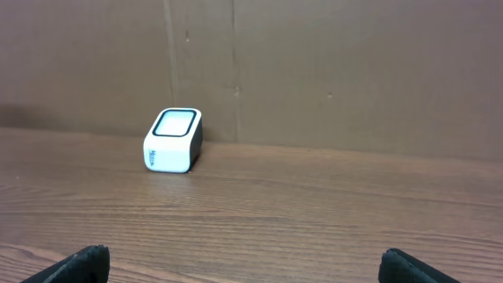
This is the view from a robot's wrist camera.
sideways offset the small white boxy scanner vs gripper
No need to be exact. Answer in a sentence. Lining my fingers up with the small white boxy scanner takes a sideways move of 132mm to the left.
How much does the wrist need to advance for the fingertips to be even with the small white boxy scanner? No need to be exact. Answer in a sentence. For the fingertips to be even with the small white boxy scanner, the arm must advance 415mm.
